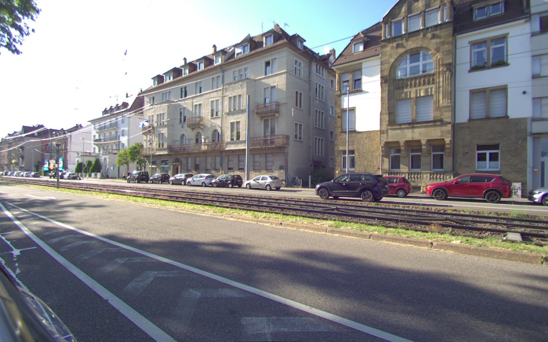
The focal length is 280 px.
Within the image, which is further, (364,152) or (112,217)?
(364,152)

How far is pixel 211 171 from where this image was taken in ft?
129

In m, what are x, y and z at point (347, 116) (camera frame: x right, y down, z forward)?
(6.42, -4.34, 23.50)

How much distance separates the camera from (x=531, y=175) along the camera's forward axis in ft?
61.5

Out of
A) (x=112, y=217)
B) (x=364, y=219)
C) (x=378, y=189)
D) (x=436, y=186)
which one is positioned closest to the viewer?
(x=112, y=217)

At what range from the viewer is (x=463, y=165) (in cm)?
2115

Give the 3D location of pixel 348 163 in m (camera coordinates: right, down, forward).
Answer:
(7.42, -0.58, 27.00)

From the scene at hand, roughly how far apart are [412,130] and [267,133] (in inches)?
633

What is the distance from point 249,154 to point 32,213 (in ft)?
69.5

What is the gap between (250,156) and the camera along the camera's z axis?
34.6m

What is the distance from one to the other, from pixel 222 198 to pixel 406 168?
51.2 ft

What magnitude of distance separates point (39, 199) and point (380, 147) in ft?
79.8

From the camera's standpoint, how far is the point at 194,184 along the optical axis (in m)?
33.9

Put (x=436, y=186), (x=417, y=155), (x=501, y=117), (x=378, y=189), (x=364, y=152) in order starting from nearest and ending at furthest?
(x=378, y=189)
(x=436, y=186)
(x=501, y=117)
(x=417, y=155)
(x=364, y=152)

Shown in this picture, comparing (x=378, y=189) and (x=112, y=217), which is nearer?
(x=112, y=217)

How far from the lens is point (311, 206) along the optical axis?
13.2 metres

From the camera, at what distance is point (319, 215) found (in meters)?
10.8

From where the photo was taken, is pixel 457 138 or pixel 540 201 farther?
pixel 457 138

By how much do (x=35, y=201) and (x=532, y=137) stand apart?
97.3 feet

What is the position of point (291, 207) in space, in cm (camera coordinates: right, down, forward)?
(101, 169, 1332)

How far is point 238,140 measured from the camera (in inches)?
1396

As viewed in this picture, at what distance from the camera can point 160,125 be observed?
4664cm

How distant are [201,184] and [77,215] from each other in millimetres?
23459
